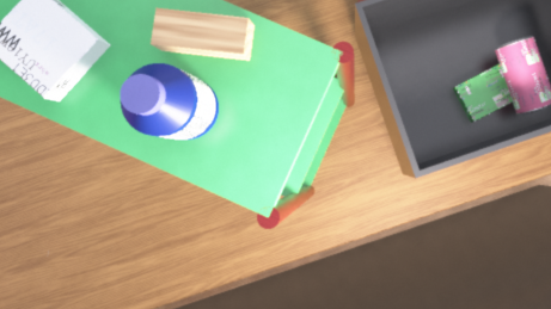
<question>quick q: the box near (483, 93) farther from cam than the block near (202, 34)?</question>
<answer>Yes</answer>
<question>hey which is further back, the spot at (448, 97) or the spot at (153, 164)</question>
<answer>The spot at (448, 97)</answer>
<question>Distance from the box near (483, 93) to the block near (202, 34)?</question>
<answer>58.6 cm</answer>
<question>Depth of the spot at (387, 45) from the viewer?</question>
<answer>98.5 cm</answer>
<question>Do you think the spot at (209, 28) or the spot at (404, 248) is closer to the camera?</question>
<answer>The spot at (209, 28)</answer>
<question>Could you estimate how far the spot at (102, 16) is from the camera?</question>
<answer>57.6 cm</answer>
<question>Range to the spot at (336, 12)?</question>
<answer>100.2 cm</answer>
